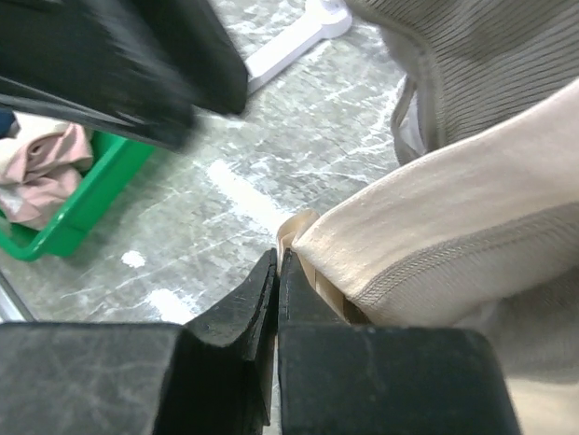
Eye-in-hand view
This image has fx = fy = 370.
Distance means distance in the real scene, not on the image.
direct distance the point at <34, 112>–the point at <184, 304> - 31.8 centimeters.
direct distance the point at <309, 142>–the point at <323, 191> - 6.4 centimeters.
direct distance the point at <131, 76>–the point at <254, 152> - 35.3 centimeters.
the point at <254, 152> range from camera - 42.6 centimeters.
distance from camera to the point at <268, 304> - 9.6 centimeters.
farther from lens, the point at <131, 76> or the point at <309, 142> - The point at <309, 142>.
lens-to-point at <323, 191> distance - 39.9 centimeters.
